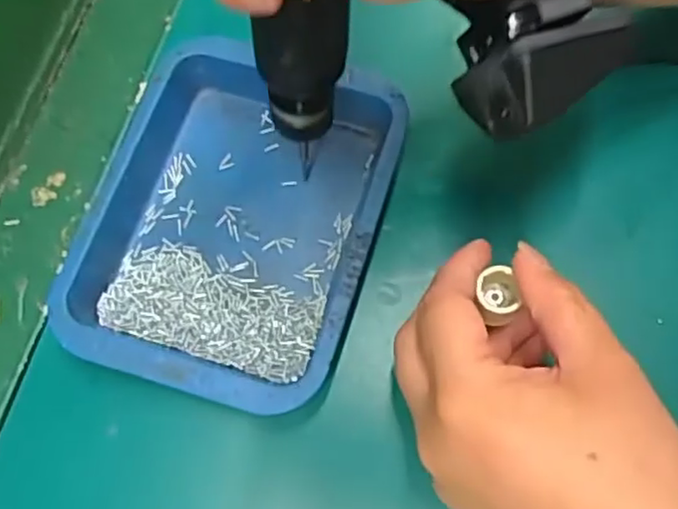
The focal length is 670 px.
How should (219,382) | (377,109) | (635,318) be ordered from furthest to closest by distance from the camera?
1. (377,109)
2. (635,318)
3. (219,382)

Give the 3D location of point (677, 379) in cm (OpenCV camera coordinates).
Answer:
(13.9, 5.1, 27.4)

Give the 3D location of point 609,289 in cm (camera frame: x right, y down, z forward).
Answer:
(11.9, 1.5, 29.4)

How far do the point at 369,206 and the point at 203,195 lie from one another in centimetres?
8.1

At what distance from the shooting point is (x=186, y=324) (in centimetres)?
28.5

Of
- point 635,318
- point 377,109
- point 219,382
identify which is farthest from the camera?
point 377,109

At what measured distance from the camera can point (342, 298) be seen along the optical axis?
0.27 metres

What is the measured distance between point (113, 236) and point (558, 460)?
0.21 metres

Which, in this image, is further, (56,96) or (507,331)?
(56,96)

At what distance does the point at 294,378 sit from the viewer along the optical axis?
273mm

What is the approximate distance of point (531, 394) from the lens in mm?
205

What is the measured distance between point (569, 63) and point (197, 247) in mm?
173

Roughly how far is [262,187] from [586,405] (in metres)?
0.17

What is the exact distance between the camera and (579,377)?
0.21m

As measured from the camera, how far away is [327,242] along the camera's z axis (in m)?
0.30

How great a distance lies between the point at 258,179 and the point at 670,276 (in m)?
0.19

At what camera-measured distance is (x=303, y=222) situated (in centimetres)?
30.8

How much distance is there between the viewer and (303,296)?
293 millimetres

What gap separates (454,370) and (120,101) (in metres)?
0.22

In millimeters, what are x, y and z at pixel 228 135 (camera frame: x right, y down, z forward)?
(-53, -57, 323)

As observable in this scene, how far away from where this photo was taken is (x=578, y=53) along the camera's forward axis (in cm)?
22.6

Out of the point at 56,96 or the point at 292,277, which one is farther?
the point at 56,96

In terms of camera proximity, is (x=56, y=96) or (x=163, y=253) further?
(x=56, y=96)
